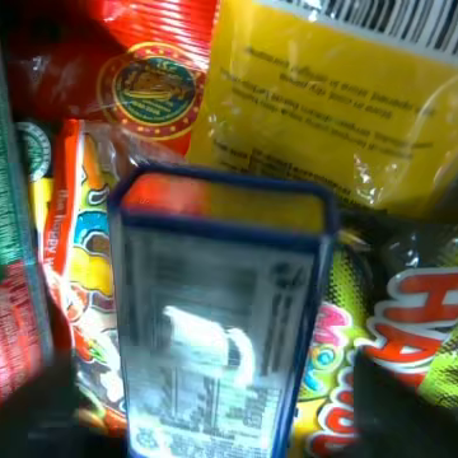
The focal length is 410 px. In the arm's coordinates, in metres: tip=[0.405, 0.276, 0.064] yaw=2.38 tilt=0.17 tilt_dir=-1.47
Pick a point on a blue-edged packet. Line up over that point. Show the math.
Blue-edged packet: pixel (211, 317)
Going straight down, the gripper lands at: (206, 378)
Error right in the picture ≈ 0.003 m
Error up in the picture ≈ 0.025 m
Picture right, in the arm's axes = (cos(yaw), sin(yaw)) = (cos(2.38), sin(2.38)) = (-0.724, 0.690)
Picture up, in the arm's axes = (-sin(yaw), cos(yaw)) = (-0.690, -0.724)
Move = error right × picture right + error up × picture up = 0.003 × (-0.724, 0.690) + 0.025 × (-0.690, -0.724) = (-0.019, -0.016) m
New position = tip + move = (0.405, 0.276) + (-0.019, -0.016) = (0.386, 0.260) m
Length of the move = √((-0.019)² + (-0.016)²) = 0.025 m
Lined up before the move (within 0.02 m)? 0.025 ≥ 0.02, so no
